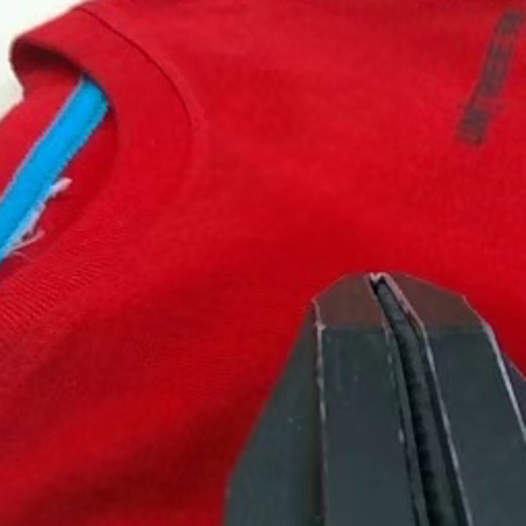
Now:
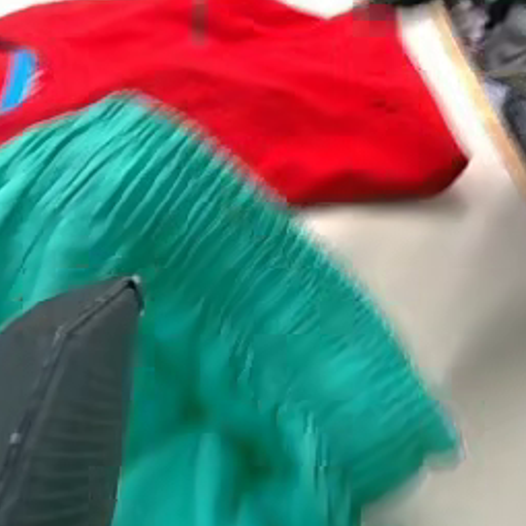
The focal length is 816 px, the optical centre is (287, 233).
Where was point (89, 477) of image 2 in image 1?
on the gripper
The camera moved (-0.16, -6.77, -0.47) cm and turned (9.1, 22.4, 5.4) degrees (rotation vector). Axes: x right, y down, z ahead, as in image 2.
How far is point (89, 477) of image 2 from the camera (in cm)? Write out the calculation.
Same point in image 1: it moves with the camera, so can't triangulate
Depth by eye ≈ 7.9 cm
